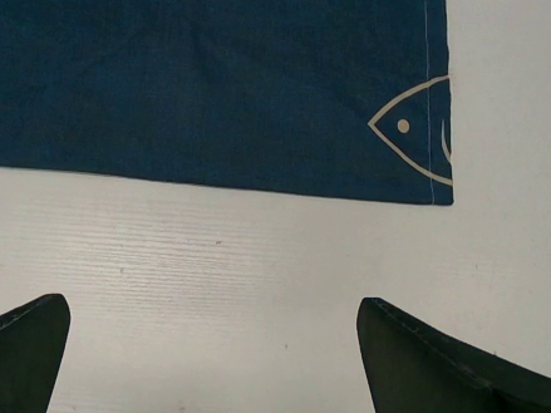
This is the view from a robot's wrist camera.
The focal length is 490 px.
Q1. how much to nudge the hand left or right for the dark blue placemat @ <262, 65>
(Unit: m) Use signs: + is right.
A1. +0.030

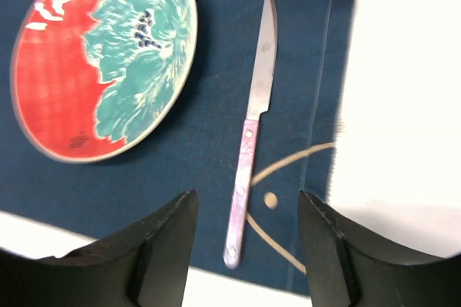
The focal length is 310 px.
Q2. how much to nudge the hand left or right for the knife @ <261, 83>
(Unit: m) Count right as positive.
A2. +0.012

